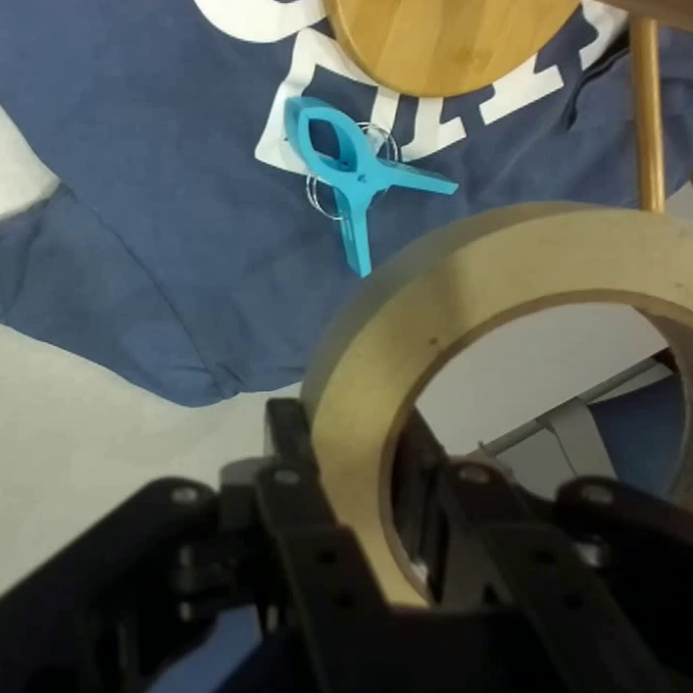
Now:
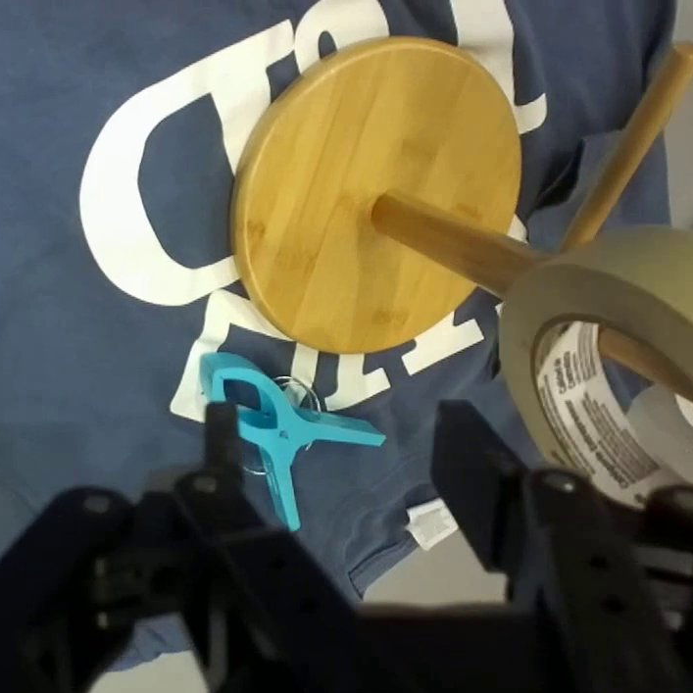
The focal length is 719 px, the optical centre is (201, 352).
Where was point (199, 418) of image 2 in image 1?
[281, 164]
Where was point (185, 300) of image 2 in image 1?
[274, 37]
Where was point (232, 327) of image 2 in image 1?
[318, 69]
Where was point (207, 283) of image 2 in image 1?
[296, 20]
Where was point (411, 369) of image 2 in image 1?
[487, 118]
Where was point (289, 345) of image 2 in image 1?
[371, 90]
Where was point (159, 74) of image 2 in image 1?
out of view
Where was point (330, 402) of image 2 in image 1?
[406, 151]
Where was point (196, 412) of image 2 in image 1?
[279, 158]
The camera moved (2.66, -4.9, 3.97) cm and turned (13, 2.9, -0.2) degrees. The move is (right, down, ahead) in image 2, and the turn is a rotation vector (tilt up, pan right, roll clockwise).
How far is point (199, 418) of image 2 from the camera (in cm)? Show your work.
In image 1: (281, 164)
Lens distortion: small
Without the rotation = (281, 164) rotated by (-13, -2.9, 0.2) degrees = (243, 332)
Parallax in y = 332 - 418 = -86 px
Pixels from centre = 332 - 352 = -20 px
Depth = (focal length * move down - pixels from centre * move ahead) / parallax = (719 * (-4.9) - (-20) * 3.97) / (-86) = (-3523.1 - (-79.4)) / (-86) = -3443.7 / (-86) = 40.0 cm
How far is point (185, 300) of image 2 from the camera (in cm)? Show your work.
In image 1: (274, 37)
Lens distortion: small
Without the rotation = (274, 37) rotated by (-13, -2.9, 0.2) degrees = (234, 218)
Parallax in y = 218 - 300 = -82 px
Pixels from centre = 218 - 352 = -134 px
Depth = (focal length * move down - pixels from centre * move ahead) / parallax = (719 * (-4.9) - (-134) * 3.97) / (-82) = (-3523.1 - (-531.98)) / (-82) = -2991.12 / (-82) = 36.5 cm
